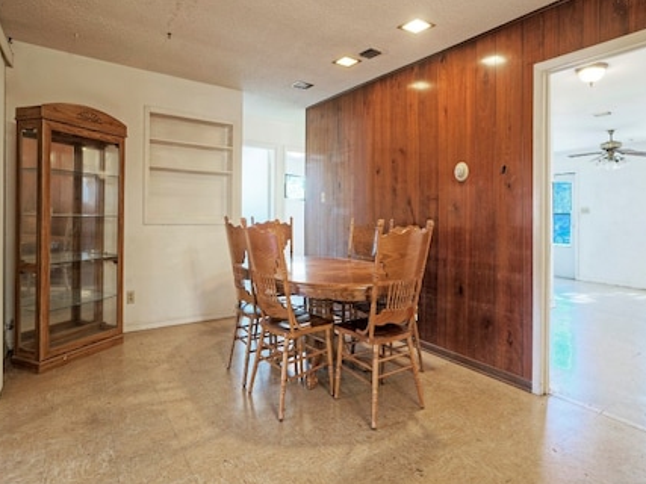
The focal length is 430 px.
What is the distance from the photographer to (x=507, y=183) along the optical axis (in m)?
2.78

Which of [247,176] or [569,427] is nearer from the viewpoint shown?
[569,427]

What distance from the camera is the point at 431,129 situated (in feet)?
11.0

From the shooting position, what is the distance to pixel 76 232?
11.3ft

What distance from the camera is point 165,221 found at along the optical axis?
4199 millimetres

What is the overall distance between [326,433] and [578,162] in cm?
760

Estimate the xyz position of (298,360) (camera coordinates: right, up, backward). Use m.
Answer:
(-0.14, -0.73, -2.62)

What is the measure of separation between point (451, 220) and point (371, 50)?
1461 mm

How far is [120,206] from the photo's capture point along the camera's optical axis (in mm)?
3535

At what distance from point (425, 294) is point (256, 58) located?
2396mm

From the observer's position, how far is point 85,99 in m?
3.70

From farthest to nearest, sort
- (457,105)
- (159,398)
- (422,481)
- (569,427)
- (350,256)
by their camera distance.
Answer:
(350,256) → (457,105) → (159,398) → (569,427) → (422,481)

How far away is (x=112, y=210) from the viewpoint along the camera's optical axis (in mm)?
3595

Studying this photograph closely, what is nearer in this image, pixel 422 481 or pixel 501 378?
pixel 422 481

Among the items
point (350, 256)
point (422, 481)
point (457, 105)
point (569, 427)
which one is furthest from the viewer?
point (350, 256)

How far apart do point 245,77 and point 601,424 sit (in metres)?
3.84

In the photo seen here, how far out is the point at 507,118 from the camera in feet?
9.09

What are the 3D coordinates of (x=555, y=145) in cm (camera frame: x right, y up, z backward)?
(404, 166, -720)

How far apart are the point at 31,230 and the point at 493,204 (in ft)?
10.7

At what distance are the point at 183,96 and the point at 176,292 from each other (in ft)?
6.29

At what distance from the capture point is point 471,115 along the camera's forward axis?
119 inches

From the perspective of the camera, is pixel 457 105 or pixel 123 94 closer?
pixel 457 105

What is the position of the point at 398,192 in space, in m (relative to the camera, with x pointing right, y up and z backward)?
(0.67, 0.43, -3.71)
